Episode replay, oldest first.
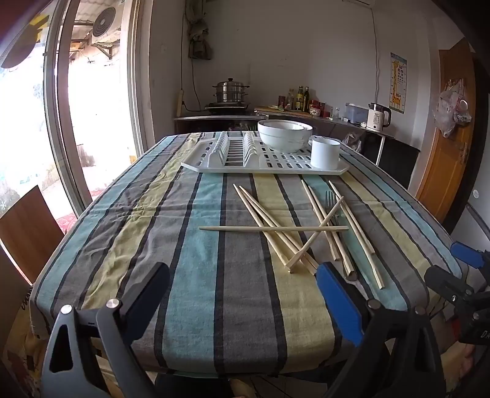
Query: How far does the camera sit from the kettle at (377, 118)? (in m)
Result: Roughly 1.069 m.
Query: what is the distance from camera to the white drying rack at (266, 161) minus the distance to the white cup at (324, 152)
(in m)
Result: Roughly 0.064 m.
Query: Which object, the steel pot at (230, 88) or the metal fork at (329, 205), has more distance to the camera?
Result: The steel pot.
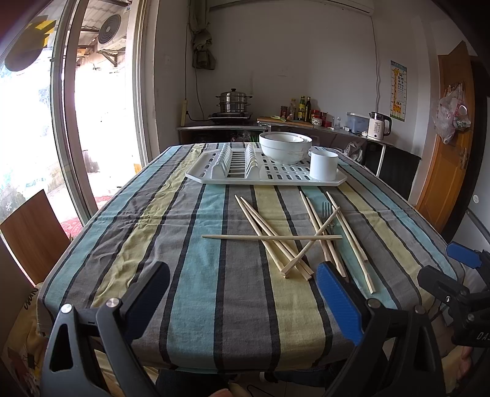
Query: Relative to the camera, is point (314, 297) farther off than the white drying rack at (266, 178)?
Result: No.
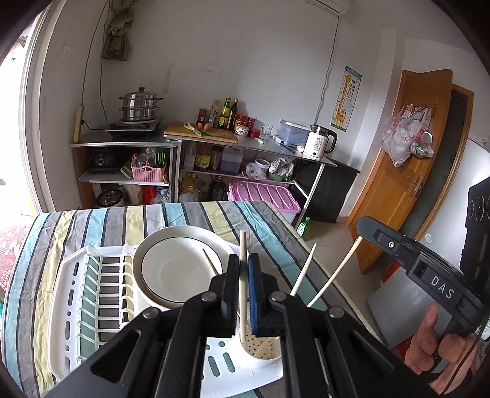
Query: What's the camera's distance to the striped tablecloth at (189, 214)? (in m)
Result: Roughly 0.461 m.
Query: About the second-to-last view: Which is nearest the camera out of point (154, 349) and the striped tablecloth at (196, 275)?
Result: Point (154, 349).
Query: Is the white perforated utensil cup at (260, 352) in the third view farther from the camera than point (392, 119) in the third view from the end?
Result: No.
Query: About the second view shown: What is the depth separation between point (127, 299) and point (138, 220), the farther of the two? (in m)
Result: Roughly 0.225 m.
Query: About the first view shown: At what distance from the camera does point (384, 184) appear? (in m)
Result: Roughly 0.379 m.
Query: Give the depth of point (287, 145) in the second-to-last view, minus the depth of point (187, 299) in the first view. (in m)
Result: 0.298 m.
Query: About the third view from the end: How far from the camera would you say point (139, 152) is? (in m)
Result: Roughly 1.191 m.
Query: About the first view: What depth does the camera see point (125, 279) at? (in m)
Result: Roughly 0.166 m.
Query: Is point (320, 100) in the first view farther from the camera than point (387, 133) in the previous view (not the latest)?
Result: Yes.
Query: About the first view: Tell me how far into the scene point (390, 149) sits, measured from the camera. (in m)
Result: Roughly 1.388 m.
